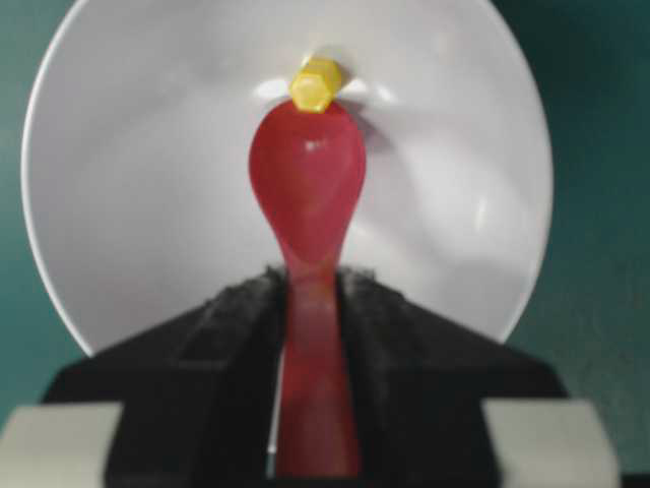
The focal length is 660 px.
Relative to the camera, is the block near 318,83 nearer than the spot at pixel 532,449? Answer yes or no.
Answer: No.
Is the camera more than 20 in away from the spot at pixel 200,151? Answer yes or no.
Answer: No.
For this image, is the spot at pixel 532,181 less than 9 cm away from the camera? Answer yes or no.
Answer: No.
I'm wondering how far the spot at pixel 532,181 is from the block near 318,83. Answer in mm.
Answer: 69 mm.
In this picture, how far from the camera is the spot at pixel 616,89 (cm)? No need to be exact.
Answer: 22 cm.
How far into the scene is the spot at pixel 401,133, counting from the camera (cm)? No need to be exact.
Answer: 21 cm.
